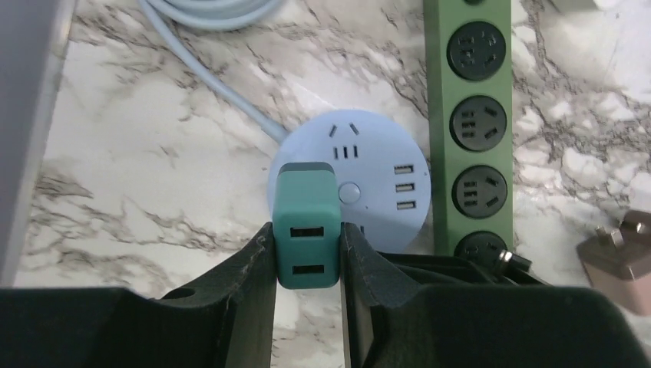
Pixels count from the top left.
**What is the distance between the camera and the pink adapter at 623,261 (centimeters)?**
Around 22.1 centimeters.

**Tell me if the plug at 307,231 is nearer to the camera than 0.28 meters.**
Yes.

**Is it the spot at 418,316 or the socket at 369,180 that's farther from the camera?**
The socket at 369,180.

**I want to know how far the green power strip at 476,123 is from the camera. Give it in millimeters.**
Around 211 millimeters.

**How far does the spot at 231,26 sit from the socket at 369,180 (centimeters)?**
Around 14.3 centimeters.

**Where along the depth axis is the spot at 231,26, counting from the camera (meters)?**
Around 0.227 meters.

